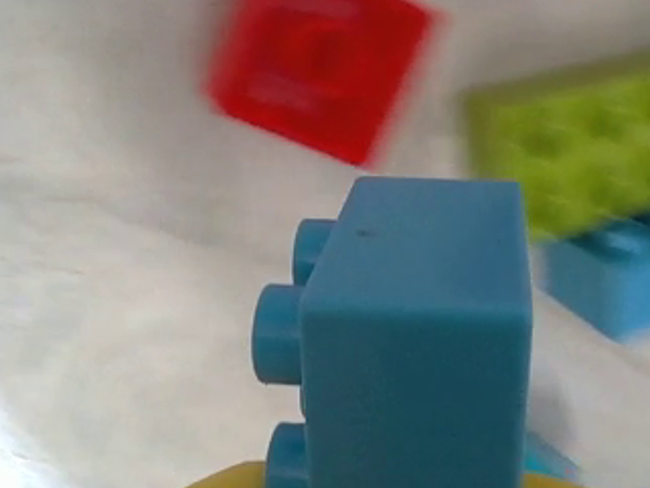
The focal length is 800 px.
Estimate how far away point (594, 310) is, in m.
0.182
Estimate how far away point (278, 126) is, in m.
0.140
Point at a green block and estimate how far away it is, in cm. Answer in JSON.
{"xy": [616, 138], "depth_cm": 17.3}
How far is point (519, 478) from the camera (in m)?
0.070
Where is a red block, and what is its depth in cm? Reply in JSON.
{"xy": [318, 47], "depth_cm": 13.9}
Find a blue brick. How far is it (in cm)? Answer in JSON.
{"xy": [638, 274], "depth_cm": 17.2}
